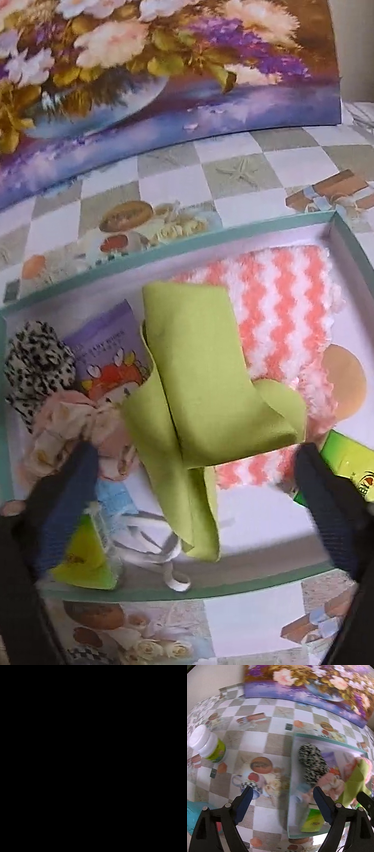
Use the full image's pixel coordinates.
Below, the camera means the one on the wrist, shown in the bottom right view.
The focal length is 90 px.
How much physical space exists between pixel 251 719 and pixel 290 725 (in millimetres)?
122

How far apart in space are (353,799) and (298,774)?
0.146 meters

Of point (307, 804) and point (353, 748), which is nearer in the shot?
point (307, 804)

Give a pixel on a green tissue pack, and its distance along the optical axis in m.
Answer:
[311,820], 0.129 m

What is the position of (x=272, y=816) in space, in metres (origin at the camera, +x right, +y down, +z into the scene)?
(-0.018, 0.125, 0.161)

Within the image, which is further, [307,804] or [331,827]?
[307,804]

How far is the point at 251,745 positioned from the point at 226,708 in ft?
0.757

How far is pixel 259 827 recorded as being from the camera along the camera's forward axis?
0.149 m

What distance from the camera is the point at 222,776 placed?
181 mm

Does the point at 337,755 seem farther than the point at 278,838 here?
Yes

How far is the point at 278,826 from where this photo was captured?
152 mm

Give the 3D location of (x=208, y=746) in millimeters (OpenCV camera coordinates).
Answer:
(-139, -26, 128)

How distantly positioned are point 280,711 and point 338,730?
21.3 cm

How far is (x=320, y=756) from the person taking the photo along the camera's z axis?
0.173 m

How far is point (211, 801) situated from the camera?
15.5 centimetres

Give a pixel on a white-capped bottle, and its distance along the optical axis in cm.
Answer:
(208, 745), 12.7 cm

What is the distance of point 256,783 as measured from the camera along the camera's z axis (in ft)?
0.600

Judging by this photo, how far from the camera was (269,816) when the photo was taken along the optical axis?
160 mm

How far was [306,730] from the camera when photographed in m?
0.242
